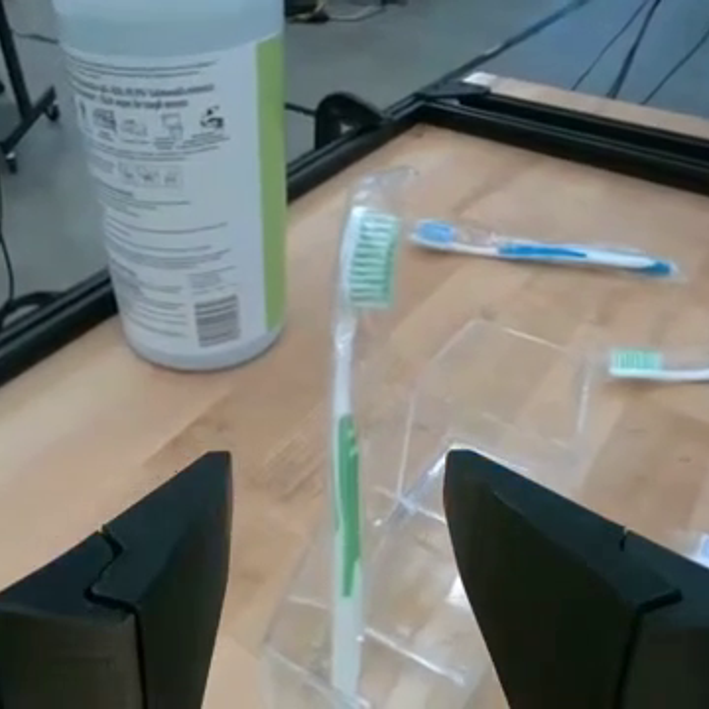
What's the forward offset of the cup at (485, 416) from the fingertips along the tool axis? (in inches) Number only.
8.9
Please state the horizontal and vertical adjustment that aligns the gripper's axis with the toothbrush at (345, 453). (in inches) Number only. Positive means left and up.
-0.5, -1.7
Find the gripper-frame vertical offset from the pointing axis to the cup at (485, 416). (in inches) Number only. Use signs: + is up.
-3.7
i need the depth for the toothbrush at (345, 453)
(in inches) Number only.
8.1
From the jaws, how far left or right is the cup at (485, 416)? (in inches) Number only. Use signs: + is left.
-4.1
